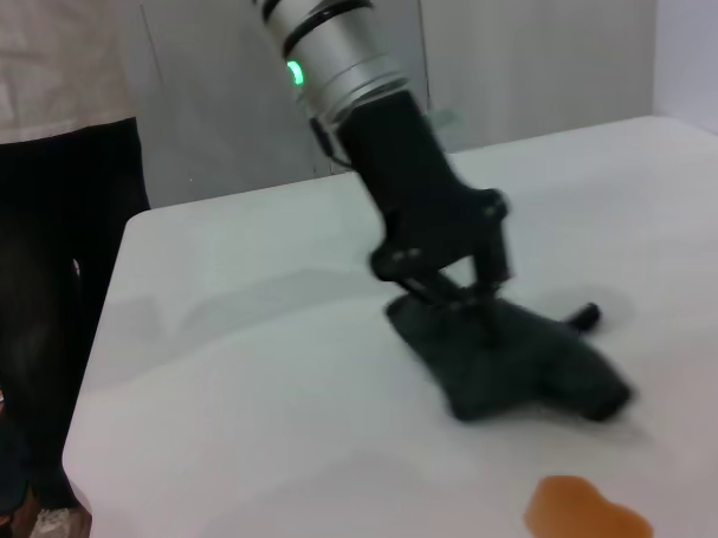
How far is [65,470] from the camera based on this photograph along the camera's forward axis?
39.0 centimetres

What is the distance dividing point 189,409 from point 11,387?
3.332ft

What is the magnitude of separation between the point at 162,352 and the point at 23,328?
873mm

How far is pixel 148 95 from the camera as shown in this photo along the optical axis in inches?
75.00

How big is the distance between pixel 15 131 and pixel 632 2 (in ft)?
3.091

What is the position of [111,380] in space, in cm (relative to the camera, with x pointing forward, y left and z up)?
(46.1, 15.8, -7.1)

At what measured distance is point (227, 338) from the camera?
48.9 cm

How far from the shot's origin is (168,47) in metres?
1.860

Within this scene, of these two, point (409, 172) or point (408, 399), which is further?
point (408, 399)

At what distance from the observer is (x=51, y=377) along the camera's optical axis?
1.293 m

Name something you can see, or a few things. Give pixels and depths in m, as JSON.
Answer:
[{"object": "rag", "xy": [517, 367], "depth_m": 0.371}, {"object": "stain", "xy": [588, 513], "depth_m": 0.320}]

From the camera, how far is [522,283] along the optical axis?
0.507 metres

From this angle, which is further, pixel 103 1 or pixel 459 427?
pixel 103 1

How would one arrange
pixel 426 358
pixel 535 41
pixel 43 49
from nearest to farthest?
1. pixel 426 358
2. pixel 43 49
3. pixel 535 41

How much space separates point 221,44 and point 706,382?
5.608 feet

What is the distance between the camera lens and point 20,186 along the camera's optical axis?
44.97 inches

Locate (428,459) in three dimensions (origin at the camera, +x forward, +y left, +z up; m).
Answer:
(0.361, -0.035, -0.096)

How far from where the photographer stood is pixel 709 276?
1.607ft
